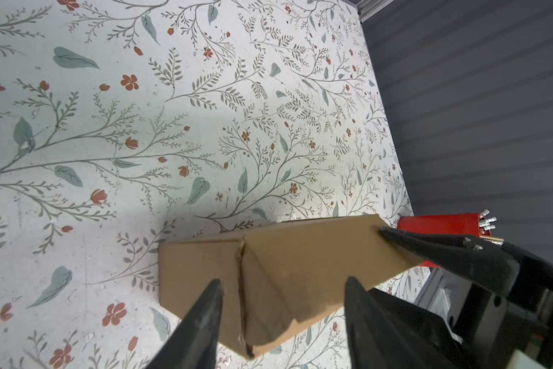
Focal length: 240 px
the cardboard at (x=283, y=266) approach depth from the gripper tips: 0.024 m
